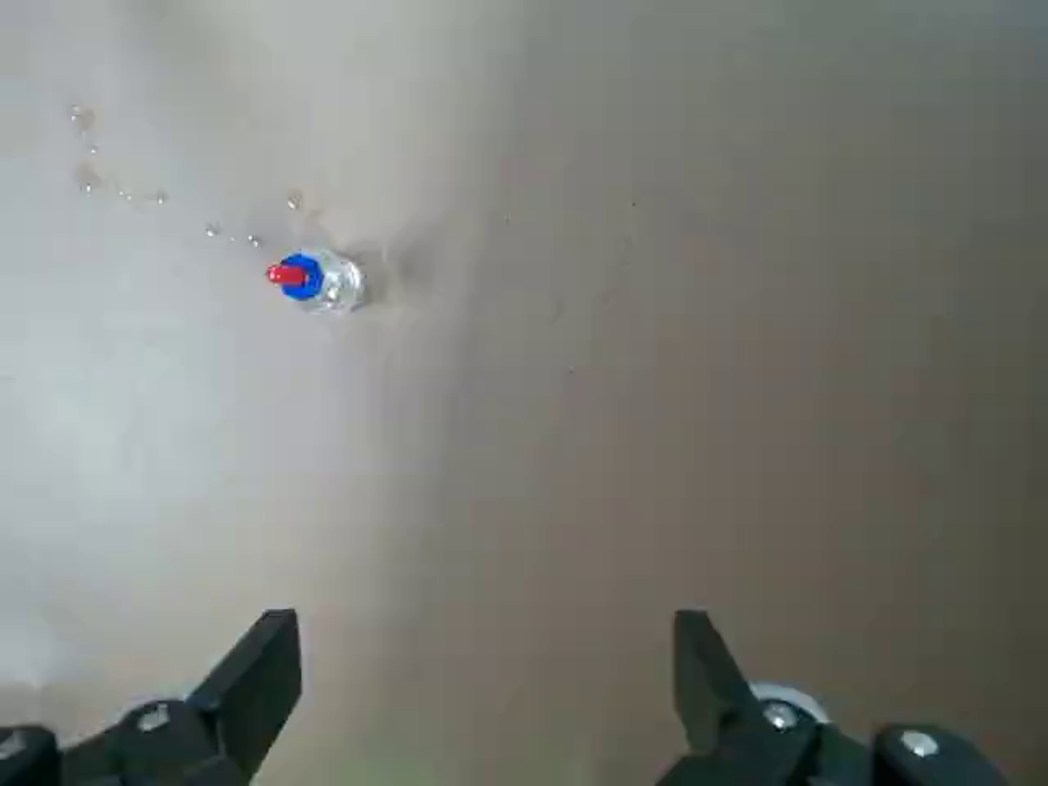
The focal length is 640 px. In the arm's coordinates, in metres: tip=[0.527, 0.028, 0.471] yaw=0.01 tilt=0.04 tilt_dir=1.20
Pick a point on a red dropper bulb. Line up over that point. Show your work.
Red dropper bulb: pixel (282, 274)
Where the gripper would land: (512, 413)
Offset right in the image: about -0.174 m
Offset up in the image: about 0.123 m
Image right, in the arm's axes = (cos(yaw), sin(yaw)) = (cos(0.01), sin(0.01)) = (1.000, 0.010)
Image up, in the arm's axes = (-sin(yaw), cos(yaw)) = (-0.010, 1.000)
Move = offset right * image right + offset up * image up = -0.174 * (1.000, 0.010) + 0.123 * (-0.010, 1.000) = (-0.175, 0.121) m
Goal = tip + move = (0.527, 0.028) + (-0.175, 0.121) = (0.352, 0.149) m
Distance to move = sqrt((-0.175)^2 + 0.121^2) = 0.213 m
Already lined up (within 0.02 m)? 0.213 >= 0.02, so no
